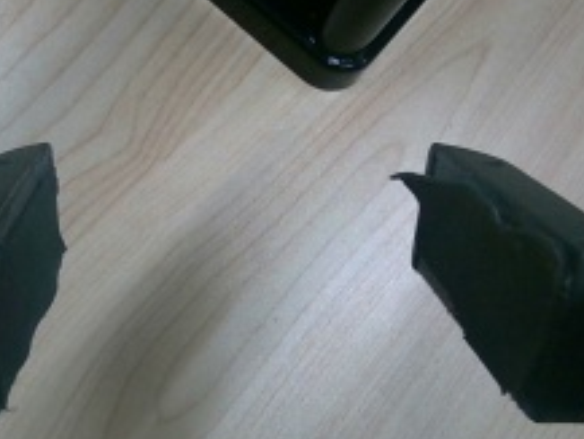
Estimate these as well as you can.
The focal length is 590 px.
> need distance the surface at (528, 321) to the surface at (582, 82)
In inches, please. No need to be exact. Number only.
6
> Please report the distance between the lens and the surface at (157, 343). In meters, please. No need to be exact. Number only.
0.15
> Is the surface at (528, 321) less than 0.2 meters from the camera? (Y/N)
Y
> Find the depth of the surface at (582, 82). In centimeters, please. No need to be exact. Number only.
21
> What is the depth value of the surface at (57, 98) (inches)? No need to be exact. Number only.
6
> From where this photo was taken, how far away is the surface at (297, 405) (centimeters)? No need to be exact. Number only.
16
